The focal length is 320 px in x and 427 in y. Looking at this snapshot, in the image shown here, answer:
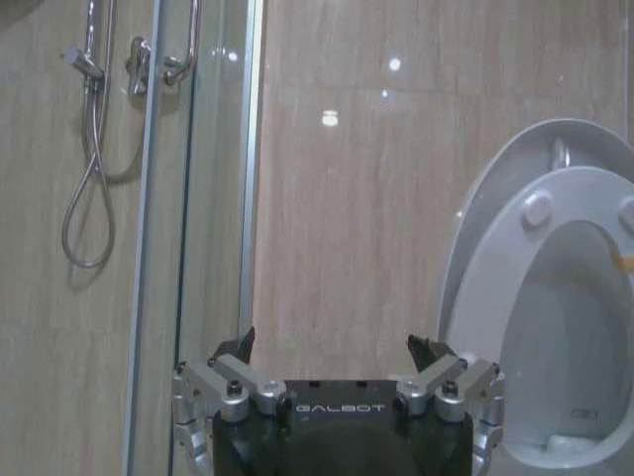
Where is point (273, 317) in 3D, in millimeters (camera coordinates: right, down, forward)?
(-116, 152, 863)

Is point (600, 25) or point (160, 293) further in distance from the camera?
point (600, 25)

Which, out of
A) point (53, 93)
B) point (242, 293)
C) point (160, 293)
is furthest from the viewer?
point (53, 93)

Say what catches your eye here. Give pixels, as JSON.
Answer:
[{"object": "lid", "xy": [555, 326]}]

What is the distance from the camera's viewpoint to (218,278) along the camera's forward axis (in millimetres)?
759

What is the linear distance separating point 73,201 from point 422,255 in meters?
1.00

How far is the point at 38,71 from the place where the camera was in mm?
980

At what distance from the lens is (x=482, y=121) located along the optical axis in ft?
3.03

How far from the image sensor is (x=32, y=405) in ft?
2.91

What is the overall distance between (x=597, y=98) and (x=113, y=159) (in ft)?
4.63

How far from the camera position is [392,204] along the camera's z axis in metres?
0.90

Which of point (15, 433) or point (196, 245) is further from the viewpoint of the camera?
point (15, 433)

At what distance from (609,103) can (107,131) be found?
1.46m

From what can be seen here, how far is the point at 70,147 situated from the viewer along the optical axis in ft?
3.12

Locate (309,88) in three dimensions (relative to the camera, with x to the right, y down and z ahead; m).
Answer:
(-0.023, -0.343, 0.957)

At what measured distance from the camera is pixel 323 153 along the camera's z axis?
0.93m

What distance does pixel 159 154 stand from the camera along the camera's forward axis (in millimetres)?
472

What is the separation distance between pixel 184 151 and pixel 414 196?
0.62 metres
